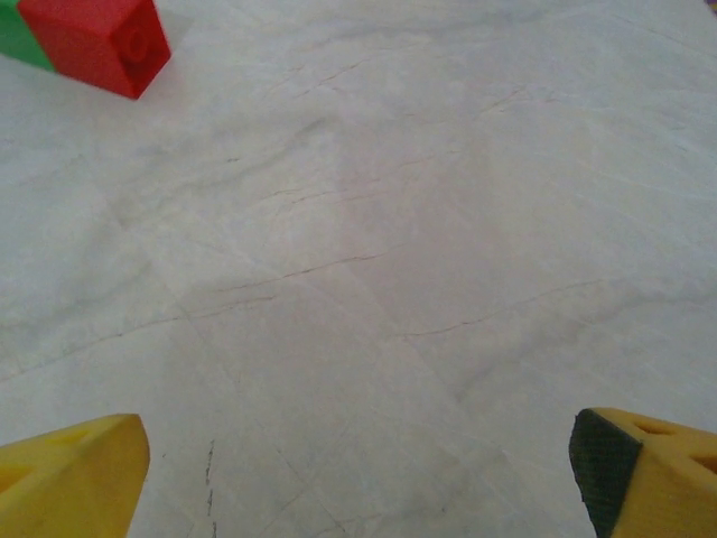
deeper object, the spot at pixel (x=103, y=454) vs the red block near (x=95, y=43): red block near (x=95, y=43)
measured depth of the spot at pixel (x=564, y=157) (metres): 0.20
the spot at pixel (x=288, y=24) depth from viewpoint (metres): 0.22
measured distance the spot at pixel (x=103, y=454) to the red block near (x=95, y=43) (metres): 0.16
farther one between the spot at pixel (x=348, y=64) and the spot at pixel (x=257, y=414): spot at pixel (x=348, y=64)
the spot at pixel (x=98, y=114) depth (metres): 0.19
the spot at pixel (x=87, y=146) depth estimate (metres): 0.18
